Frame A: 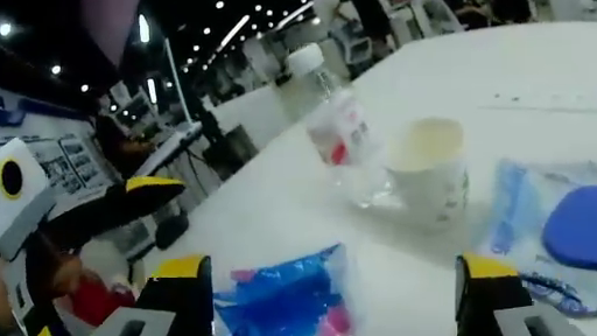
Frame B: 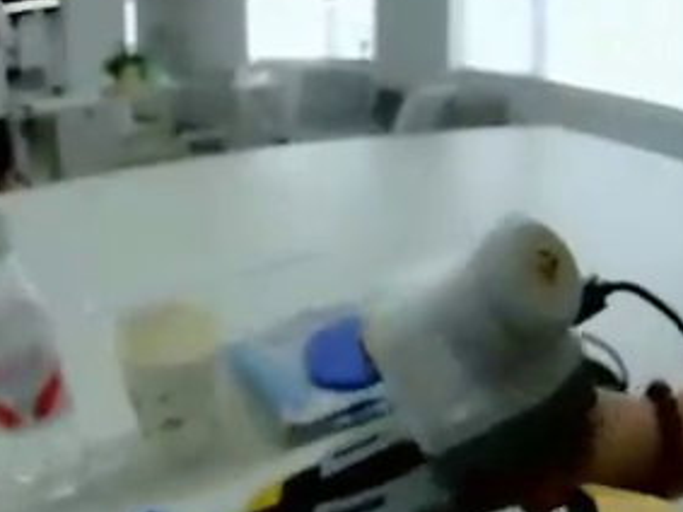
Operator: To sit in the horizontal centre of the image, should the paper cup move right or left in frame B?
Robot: right
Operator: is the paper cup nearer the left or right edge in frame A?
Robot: right
